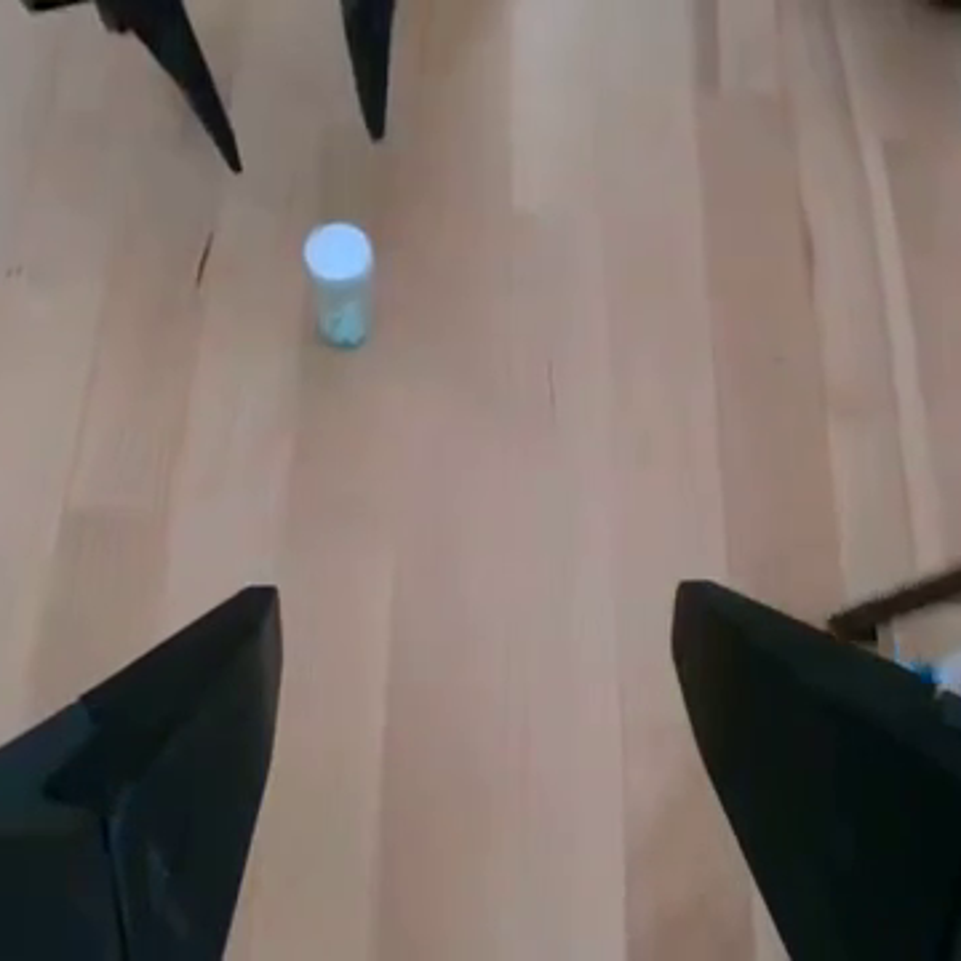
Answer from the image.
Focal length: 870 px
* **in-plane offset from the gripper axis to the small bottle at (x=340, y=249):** Left 0.036 m; up 0.018 m.
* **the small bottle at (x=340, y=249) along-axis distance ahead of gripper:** 0.256 m.
